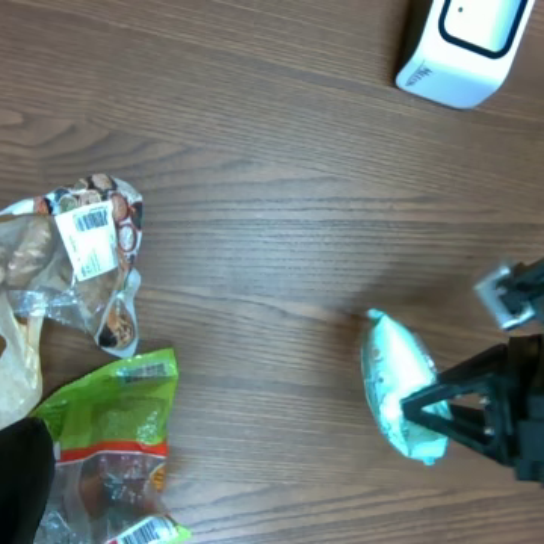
How far in front of the end effector tip, along its axis, is the packet near (102, 414)?
=> Roughly 0.214 m.
Relative to my fingertips, how far to the side is the packet near (102, 414)?
=> Left: 0.153 m.
